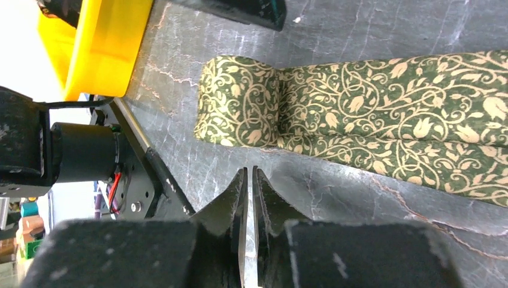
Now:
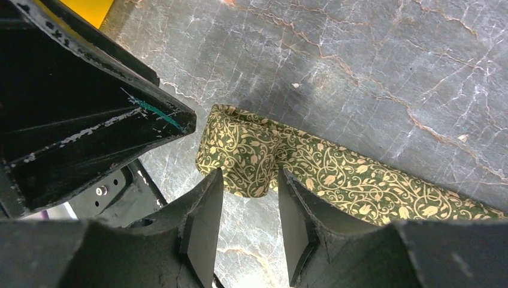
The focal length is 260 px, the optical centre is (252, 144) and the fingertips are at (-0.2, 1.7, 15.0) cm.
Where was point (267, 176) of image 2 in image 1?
[264, 117]
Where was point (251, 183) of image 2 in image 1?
[240, 125]
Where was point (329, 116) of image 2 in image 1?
[343, 34]
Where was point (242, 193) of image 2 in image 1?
[231, 140]
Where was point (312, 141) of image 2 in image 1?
[324, 67]
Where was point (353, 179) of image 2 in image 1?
[391, 90]
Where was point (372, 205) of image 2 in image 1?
[433, 116]
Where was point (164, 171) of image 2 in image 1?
[187, 172]
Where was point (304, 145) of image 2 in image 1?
[314, 75]
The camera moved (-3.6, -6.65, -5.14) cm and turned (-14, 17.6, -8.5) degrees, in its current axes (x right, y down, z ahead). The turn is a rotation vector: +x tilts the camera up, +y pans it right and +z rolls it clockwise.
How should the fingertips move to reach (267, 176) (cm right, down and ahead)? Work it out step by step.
Match in image 1: (264, 117)
Lens distortion: small
Corrected for the turn = (264, 117) rotated by (14, -17.6, 8.5) degrees = (190, 43)
Disparity in y = 43 - 176 = -133 px
Pixels from centre = 43 - 144 = -101 px
Depth = (focal length × move down - pixels from centre × move ahead) / disparity = (260 × (-6.65) - (-101) × (-5.14)) / (-133) = (-1729 - 519.14) / (-133) = -2248.14 / (-133) = 16.9 cm
Right of the camera = (x - centre x) × depth / focal length = (267 - 252) × 16.9 / 260 = 1.0 cm
Down from the camera = (y - centre y) × depth / focal length = (176 - 144) × 16.9 / 260 = 2.1 cm
From the fingertips = (right, down, depth) - fingertips = (1.0, 2.1, 16.9) - (-0.2, 1.7, 15.0) = (1.2, 0.4, 1.9) cm
Would closing now pinch that exact spot? maybe
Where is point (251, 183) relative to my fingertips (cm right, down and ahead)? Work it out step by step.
Match in image 1: (240, 125)
Lens distortion: small
Corrected for the turn = (240, 125) rotated by (14, -17.6, 8.5) degrees = (162, 47)
Disparity in y = 47 - 183 = -136 px
Pixels from centre = 47 - 144 = -97 px
Depth = (focal length × move down - pixels from centre × move ahead) / disparity = (260 × (-6.65) - (-97) × (-5.14)) / (-136) = (-1729 - 498.58) / (-136) = -2227.58 / (-136) = 16.4 cm
Right of the camera = (x - centre x) × depth / focal length = (251 - 252) × 16.4 / 260 = -0.1 cm
Down from the camera = (y - centre y) × depth / focal length = (183 - 144) × 16.4 / 260 = 2.5 cm
From the fingertips = (right, down, depth) - fingertips = (-0.1, 2.5, 16.4) - (-0.2, 1.7, 15.0) = (0.1, 0.8, 1.4) cm
Would closing now pinch that exact spot? maybe
